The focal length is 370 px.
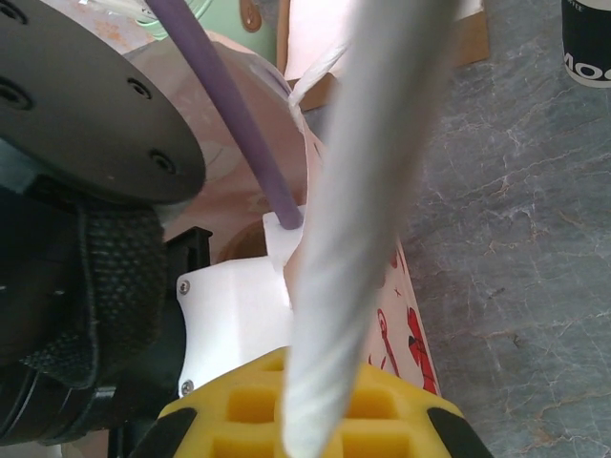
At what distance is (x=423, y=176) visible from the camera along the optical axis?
34.9 cm

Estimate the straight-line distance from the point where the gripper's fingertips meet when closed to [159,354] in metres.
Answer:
0.07

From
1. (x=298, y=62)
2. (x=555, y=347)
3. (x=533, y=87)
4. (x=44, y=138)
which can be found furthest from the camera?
(x=298, y=62)

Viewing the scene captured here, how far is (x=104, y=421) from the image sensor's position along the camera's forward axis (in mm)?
129

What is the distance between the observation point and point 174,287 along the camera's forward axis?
165mm

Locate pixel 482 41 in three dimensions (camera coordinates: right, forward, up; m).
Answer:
(0.156, 0.334, 0.167)

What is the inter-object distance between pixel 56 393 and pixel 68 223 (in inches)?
3.25

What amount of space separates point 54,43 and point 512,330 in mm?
311

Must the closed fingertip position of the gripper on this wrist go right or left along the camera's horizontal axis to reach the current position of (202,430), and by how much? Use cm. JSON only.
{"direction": "left", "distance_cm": 1.7}

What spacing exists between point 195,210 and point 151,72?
74mm

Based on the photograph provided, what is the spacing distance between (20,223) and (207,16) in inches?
15.19

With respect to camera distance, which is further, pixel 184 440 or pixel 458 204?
pixel 458 204

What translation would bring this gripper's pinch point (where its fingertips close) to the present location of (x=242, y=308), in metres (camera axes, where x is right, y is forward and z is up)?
(-0.025, 0.045, 0.005)

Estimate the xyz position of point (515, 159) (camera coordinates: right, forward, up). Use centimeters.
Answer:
(17.4, 31.4, 5.6)

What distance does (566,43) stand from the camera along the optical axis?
280mm

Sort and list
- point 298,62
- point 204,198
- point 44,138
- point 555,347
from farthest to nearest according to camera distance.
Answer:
point 298,62 → point 555,347 → point 204,198 → point 44,138

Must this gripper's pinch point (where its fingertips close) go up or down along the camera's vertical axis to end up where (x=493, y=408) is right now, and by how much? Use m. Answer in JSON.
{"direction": "down", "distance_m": 0.099}

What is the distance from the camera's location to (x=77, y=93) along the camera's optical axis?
68mm

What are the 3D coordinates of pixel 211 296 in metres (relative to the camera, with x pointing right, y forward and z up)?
(-0.038, 0.145, -0.027)

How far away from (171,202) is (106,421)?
10.5 cm

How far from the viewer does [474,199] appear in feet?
1.05

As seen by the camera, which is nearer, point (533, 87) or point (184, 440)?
point (184, 440)

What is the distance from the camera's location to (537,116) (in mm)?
315

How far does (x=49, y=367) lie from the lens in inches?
3.42

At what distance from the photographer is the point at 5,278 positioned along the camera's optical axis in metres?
0.06

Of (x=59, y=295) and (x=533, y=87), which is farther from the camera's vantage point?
(x=533, y=87)
